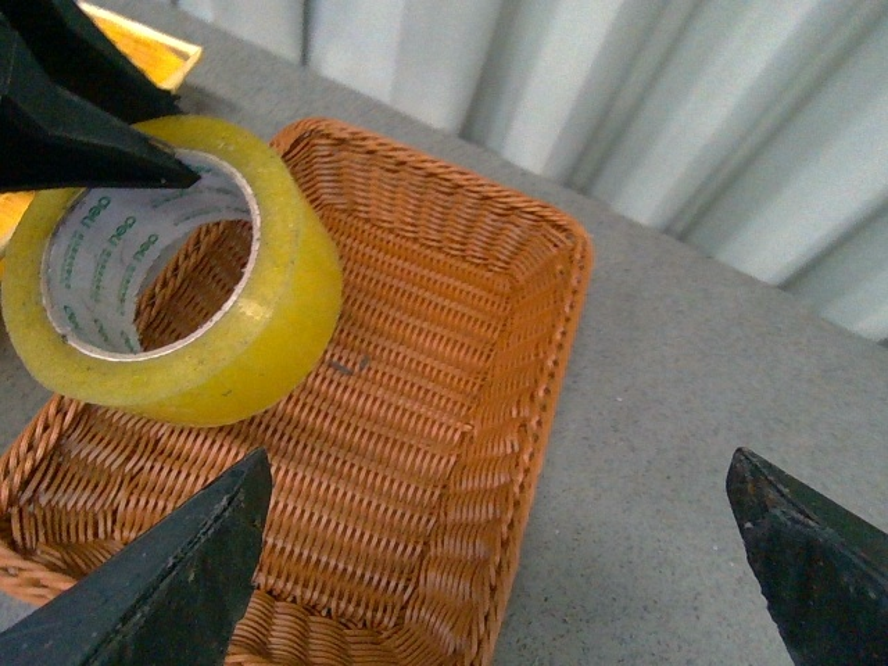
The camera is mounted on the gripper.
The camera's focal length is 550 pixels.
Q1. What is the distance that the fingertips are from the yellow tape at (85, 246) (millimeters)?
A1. 189 millimeters

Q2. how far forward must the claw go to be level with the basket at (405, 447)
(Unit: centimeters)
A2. 19.5 centimeters

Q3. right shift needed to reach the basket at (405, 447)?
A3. No

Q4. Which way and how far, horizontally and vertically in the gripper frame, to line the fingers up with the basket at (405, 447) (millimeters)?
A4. 34 millimeters left / 166 millimeters down

